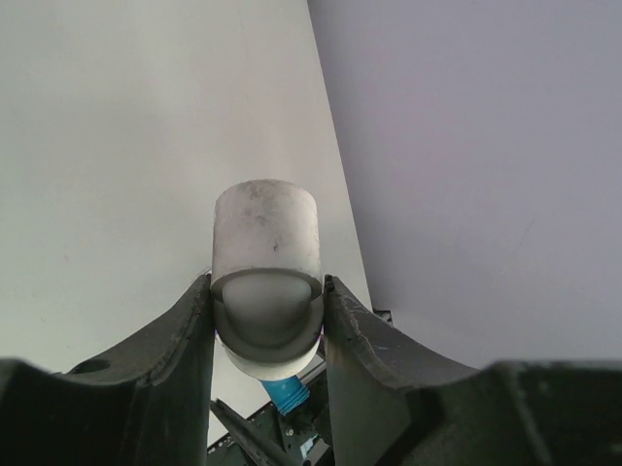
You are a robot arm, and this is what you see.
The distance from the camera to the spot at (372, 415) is 0.07 meters.
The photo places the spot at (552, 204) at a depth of 0.73 meters.
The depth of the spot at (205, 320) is 0.10 meters.
